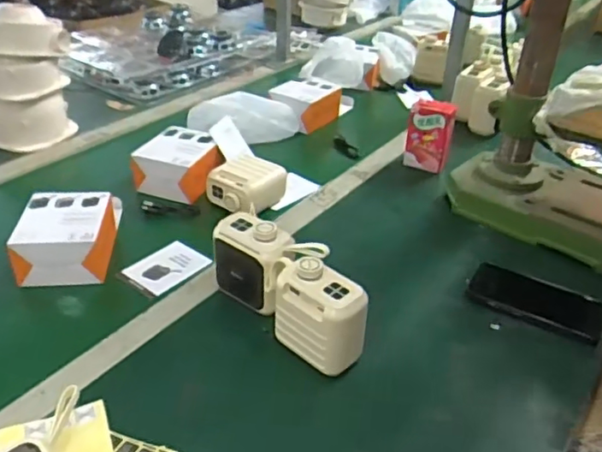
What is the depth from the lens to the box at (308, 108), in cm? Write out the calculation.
Edges: (268, 93), (342, 93)
Actual size parallel to the image plane ≈ 14.0 cm
Size in pixels = 342 - 268 = 74 px
Focal length ≈ 570 px
Depth = focal length * actual size / size in pixels = 570 * 14.0 / 74 = 107.8 cm
